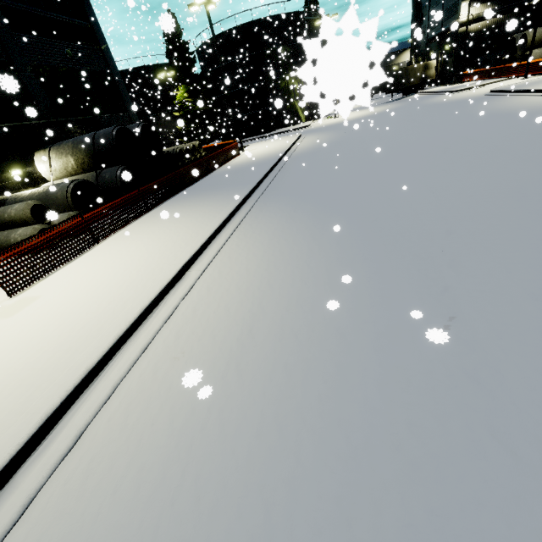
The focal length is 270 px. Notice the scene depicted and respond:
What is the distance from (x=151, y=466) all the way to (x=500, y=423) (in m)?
3.27

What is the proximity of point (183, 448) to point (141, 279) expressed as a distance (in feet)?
13.0

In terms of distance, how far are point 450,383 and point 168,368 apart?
343cm

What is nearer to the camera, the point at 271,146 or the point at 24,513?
the point at 24,513

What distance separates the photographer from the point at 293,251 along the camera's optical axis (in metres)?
5.96

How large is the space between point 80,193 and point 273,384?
555 inches

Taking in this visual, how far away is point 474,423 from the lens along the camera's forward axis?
241cm

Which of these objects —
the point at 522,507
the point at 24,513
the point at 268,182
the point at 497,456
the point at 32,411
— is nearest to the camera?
the point at 522,507

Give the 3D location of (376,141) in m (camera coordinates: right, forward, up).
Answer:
(5.86, 15.06, 7.18)

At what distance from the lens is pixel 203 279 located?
5.80 meters

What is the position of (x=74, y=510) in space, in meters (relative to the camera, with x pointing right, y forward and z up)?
(-1.83, 2.52, -2.23)

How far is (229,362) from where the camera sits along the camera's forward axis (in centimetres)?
364

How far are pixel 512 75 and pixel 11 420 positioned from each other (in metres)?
41.6

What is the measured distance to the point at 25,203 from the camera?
1017cm

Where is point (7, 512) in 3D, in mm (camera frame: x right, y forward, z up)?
(-2489, 2557, -2281)

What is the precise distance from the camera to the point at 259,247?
6562 mm

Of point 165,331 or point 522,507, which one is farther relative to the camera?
point 165,331

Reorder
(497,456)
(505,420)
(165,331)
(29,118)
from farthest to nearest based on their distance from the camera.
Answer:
(29,118) > (165,331) > (505,420) > (497,456)

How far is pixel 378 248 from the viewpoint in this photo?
17.4 ft

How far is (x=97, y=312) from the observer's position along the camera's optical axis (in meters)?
5.06

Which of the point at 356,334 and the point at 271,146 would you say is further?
the point at 271,146

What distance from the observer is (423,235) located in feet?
17.5

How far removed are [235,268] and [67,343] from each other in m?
3.20
